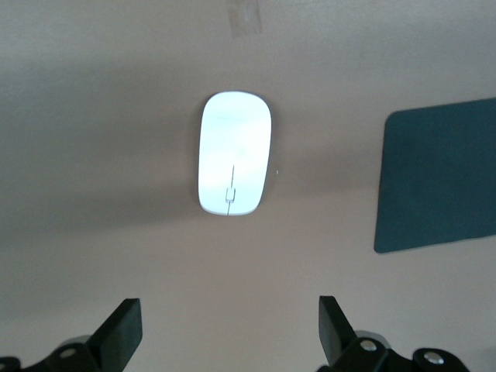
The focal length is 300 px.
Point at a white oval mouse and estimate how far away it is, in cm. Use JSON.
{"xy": [236, 123], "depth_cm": 24.8}
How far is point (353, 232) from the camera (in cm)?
32.5
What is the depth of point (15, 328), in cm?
33.5
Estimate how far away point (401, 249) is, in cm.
34.2
